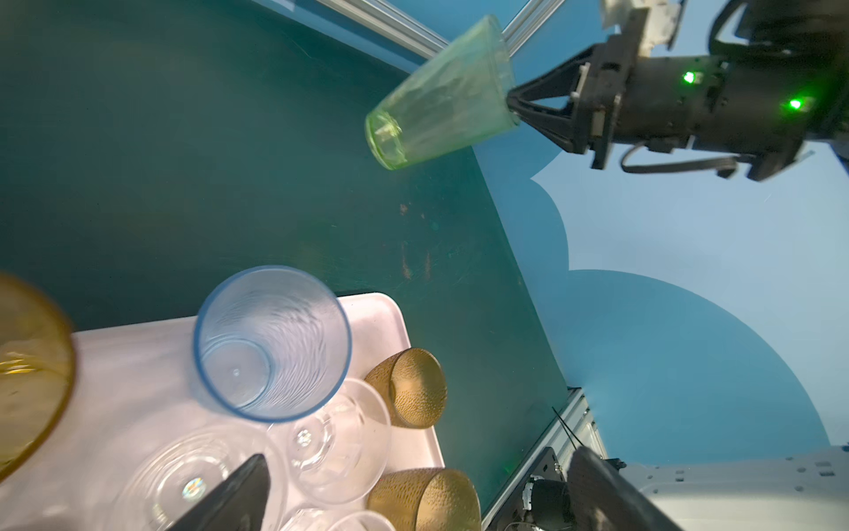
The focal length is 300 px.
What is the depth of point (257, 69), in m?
0.364
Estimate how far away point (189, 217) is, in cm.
27.0
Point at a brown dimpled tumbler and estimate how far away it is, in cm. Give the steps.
Position in the image: (408, 379)
Endpoints: (392, 356), (434, 424)
Size in pixels = √((434 − 392)² + (424 − 356)²) = 80 px
True size ≈ 7.5 cm
Depth = focal length × true size / size in pixels = 300 × 7.5 / 80 = 28.1 cm
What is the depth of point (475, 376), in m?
0.464
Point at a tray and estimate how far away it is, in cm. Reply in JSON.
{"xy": [139, 402], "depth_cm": 21.3}
